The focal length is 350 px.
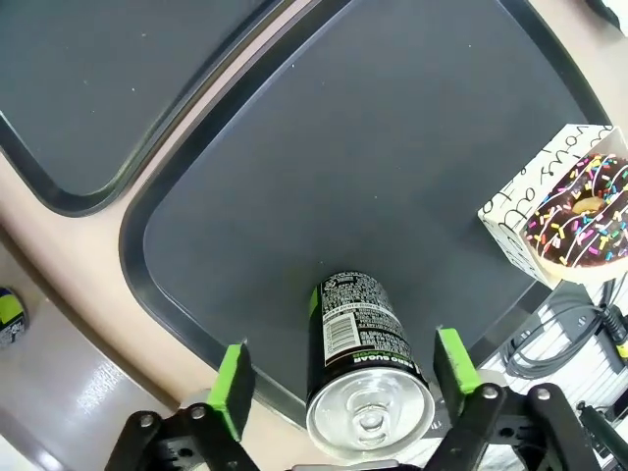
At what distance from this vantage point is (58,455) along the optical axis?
0.30 metres

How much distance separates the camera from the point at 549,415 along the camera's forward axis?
77mm

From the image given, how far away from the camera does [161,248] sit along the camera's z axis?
0.737ft

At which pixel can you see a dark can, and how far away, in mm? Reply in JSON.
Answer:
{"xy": [364, 353], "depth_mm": 135}

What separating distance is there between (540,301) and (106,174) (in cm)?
33.4

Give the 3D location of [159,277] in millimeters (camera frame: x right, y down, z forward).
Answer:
(-113, 17, 231)

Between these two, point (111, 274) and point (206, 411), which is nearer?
point (206, 411)

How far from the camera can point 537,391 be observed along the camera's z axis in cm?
8.7

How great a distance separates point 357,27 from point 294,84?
0.05m

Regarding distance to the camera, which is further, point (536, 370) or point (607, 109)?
point (536, 370)

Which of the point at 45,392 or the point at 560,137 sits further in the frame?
the point at 45,392

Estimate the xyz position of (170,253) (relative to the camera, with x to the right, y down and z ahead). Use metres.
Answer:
(-0.103, 0.000, 0.226)

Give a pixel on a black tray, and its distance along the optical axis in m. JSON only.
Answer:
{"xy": [373, 168], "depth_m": 0.215}

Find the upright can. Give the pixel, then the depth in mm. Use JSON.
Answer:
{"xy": [357, 335], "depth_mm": 149}

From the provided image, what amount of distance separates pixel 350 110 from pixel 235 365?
0.16 meters

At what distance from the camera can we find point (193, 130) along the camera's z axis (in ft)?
0.67

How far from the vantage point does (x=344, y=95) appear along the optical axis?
20.1cm

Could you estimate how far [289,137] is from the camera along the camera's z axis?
208 millimetres

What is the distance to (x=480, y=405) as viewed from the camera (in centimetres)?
8.7

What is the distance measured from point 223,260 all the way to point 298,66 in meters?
0.13

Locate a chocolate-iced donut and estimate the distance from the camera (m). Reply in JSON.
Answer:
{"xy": [581, 211], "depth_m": 0.163}
